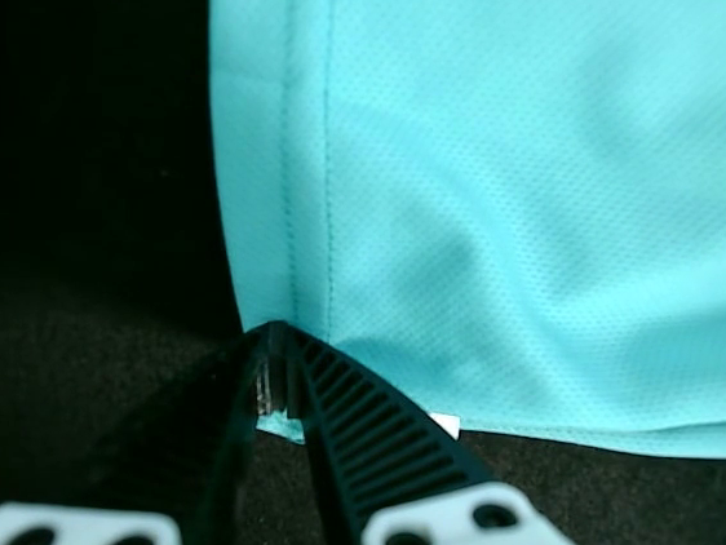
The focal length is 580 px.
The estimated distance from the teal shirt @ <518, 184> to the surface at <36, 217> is 4.4 inches.
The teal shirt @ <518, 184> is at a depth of 5.3 inches.
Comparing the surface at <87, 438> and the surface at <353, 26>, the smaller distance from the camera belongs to the surface at <353, 26>.
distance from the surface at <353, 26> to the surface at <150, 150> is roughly 2.1 inches
